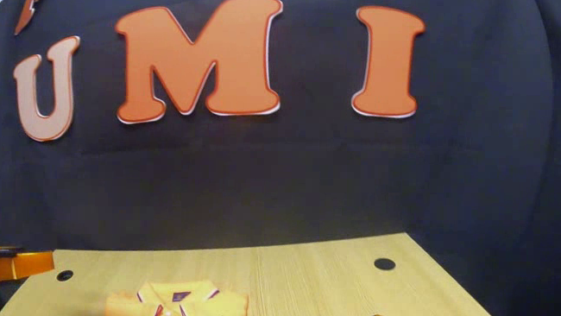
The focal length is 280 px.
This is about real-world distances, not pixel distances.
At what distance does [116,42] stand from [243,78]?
30.4 cm

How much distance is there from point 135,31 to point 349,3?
43.4 cm

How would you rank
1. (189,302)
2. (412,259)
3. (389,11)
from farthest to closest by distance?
(412,259) → (389,11) → (189,302)

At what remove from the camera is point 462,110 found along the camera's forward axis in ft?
1.840

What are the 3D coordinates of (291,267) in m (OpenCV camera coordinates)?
(0.023, 0.272, 0.572)

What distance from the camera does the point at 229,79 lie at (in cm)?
52.2

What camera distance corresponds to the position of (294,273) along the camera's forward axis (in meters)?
0.544

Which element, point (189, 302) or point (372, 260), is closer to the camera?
point (189, 302)

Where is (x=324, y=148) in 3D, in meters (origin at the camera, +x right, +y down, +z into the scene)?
(0.094, -0.023, 0.589)

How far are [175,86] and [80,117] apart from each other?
0.834 ft

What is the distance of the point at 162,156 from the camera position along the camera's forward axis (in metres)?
0.573

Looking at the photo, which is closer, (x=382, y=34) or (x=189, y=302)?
(x=189, y=302)

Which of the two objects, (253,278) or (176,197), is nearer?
(253,278)

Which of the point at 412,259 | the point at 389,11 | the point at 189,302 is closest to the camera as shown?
the point at 189,302

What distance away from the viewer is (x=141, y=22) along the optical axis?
0.465 m

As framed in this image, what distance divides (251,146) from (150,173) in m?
0.240

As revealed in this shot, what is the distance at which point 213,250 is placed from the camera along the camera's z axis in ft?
2.161

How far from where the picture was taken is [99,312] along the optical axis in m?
0.381

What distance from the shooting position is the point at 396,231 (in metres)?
0.685

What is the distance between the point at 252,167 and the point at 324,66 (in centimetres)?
28.1

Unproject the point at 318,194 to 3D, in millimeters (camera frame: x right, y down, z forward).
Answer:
(86, 94, 629)

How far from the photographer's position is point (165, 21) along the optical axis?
470mm

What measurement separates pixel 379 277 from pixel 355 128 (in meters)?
0.360
